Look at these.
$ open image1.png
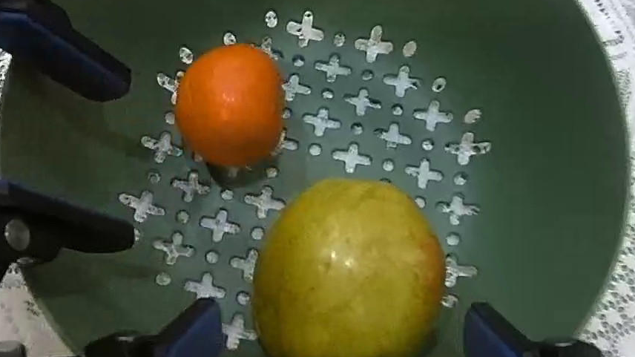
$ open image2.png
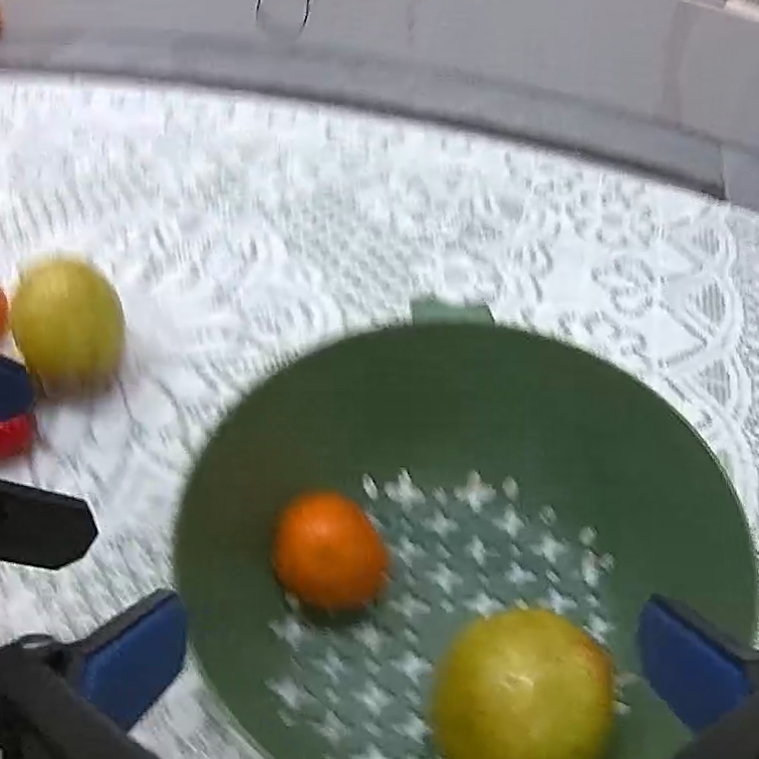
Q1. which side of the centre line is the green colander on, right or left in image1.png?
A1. right

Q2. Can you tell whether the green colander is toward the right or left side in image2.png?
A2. right

